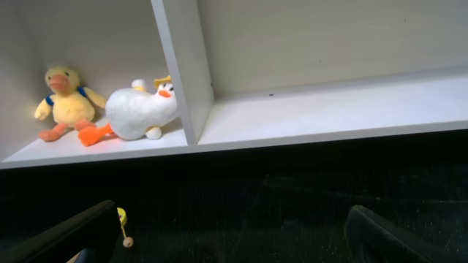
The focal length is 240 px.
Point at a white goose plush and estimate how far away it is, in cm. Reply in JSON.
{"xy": [139, 109], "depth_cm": 33.0}
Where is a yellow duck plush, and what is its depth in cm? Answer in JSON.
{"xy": [65, 102], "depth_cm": 41.4}
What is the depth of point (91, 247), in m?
0.078
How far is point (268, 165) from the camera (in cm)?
40.4
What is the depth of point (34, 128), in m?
0.420
